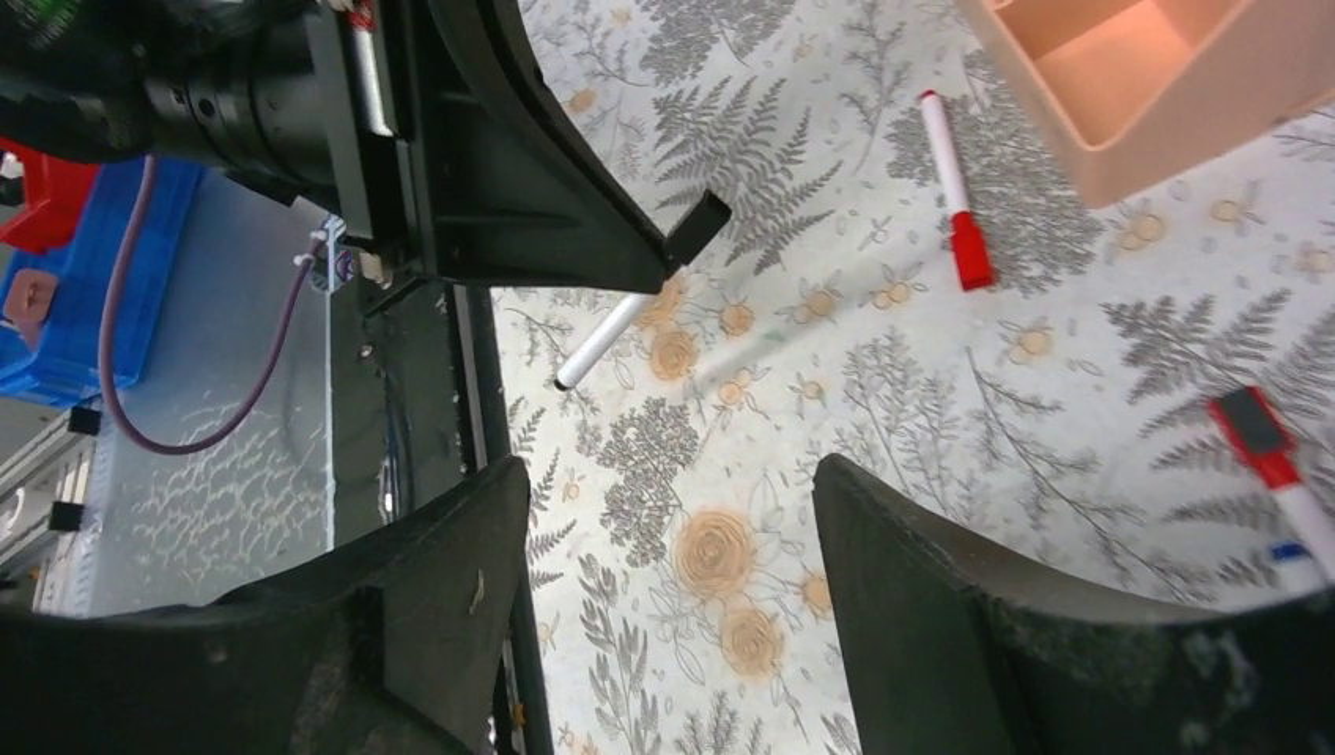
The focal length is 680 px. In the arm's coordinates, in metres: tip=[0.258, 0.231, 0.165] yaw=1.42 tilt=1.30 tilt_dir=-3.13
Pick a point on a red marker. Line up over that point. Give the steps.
Red marker: pixel (965, 239)
Going straight down, the gripper lands at: (875, 555)
Error right in the image ≈ 0.056 m
Error up in the image ≈ 0.124 m
Image right, in the arm's axes = (cos(yaw), sin(yaw)) = (cos(1.42), sin(1.42)) = (0.150, 0.989)
Image up, in the arm's axes = (-sin(yaw), cos(yaw)) = (-0.989, 0.150)
Move = error right × image right + error up × image up = 0.056 × (0.150, 0.989) + 0.124 × (-0.989, 0.150) = (-0.114, 0.074) m
Goal = tip + move = (0.258, 0.231) + (-0.114, 0.074) = (0.144, 0.305) m
Distance to move = √((-0.114)² + 0.074²) = 0.136 m
Lined up already (within 0.02 m)? 0.136 ≥ 0.02, so no
